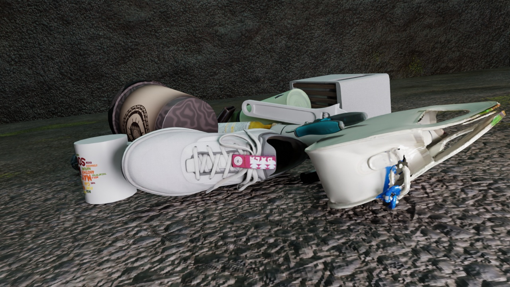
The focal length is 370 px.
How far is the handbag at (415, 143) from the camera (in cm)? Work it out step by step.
Edge pixels: (324, 188), (504, 111)
Real span ≈ 22.7 cm
Span in pixels = √((504 - 324)² + (188 - 111)²) = 196 px
Depth = focal length × real span / span in pixels = 370 × 22.7 / 196 = 42.9 cm
